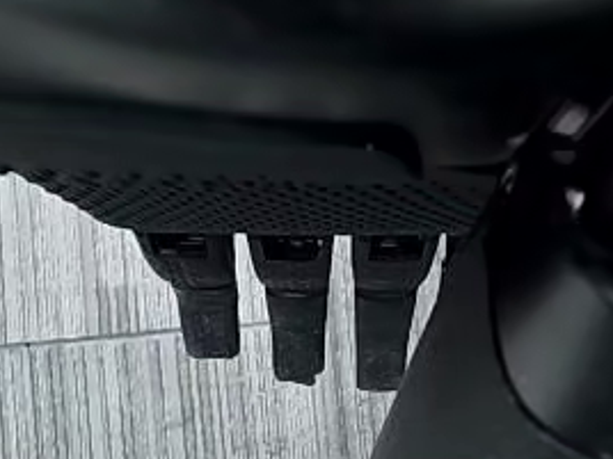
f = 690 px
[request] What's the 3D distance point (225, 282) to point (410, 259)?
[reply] 0.039 m
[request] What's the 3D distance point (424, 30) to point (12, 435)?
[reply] 0.602 m
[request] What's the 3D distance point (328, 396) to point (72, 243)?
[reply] 0.251 m
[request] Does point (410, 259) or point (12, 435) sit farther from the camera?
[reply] point (12, 435)
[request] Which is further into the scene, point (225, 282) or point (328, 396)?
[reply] point (328, 396)
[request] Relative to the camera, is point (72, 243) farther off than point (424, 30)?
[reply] yes
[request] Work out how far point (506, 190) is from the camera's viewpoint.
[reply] 0.065 m
